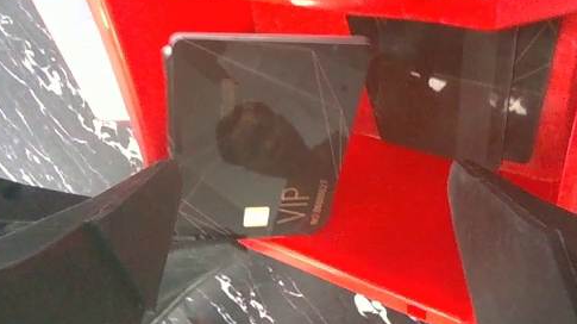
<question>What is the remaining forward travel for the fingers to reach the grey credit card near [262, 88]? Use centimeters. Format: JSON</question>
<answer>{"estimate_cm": 1.5}</answer>
